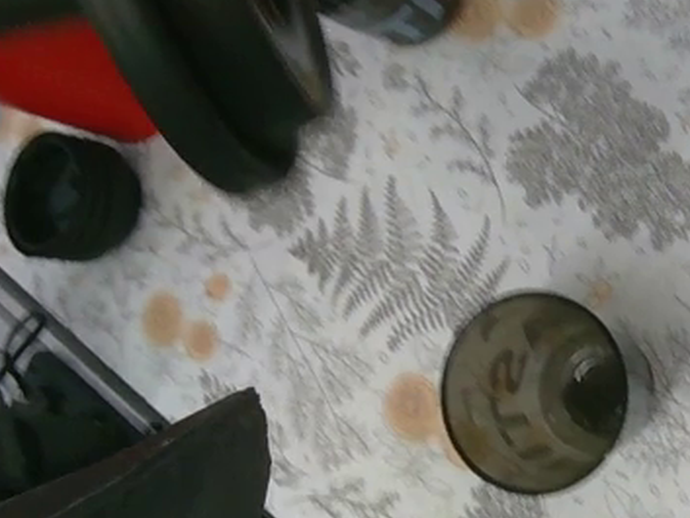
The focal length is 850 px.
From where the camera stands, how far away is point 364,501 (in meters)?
0.511

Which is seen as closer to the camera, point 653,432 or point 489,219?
point 653,432

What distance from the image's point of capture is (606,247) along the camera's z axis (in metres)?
0.438

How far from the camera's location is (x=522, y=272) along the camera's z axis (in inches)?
18.37

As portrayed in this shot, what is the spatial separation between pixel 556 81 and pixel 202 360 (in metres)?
0.304

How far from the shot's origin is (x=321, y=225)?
555 mm

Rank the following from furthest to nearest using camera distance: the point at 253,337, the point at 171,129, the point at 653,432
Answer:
the point at 253,337
the point at 653,432
the point at 171,129

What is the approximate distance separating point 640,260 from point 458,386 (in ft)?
0.412

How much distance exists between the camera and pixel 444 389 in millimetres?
381

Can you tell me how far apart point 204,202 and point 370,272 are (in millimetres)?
151

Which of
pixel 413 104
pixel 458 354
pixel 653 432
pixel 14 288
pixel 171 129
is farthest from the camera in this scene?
pixel 14 288

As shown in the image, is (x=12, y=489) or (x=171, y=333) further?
(x=171, y=333)

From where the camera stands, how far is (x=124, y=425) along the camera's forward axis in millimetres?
638

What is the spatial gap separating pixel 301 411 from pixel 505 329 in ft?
0.680

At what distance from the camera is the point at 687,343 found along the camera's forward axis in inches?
15.97

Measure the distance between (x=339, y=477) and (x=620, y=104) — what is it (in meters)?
0.278

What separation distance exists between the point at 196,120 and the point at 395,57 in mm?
407

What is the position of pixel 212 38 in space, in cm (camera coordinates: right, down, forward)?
(-2.0, -3.5, 14.3)

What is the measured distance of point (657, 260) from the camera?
16.55 inches

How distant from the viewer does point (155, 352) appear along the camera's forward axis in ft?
2.068

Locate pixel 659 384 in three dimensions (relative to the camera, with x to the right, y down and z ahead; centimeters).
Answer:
(16.1, 6.4, 41.1)

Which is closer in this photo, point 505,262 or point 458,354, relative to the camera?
point 458,354

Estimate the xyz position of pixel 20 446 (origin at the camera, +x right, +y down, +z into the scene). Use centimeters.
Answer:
(-19.7, 11.7, 56.7)
